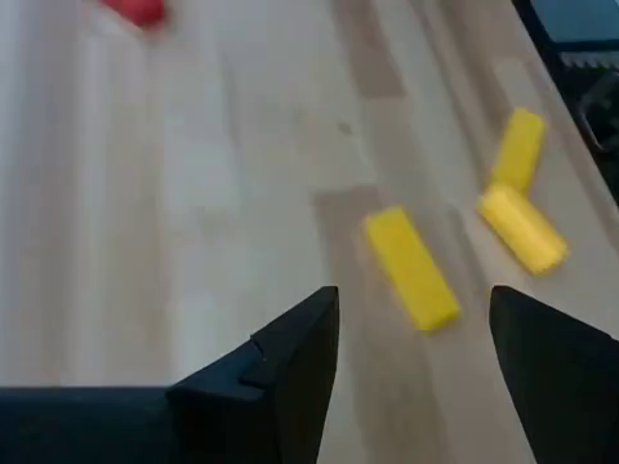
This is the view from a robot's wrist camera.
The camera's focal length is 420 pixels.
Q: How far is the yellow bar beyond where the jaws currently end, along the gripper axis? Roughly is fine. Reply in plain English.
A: Measured along the approach axis, the fingertips are short of the yellow bar by 0.13 m.
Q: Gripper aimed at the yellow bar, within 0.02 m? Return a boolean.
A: false
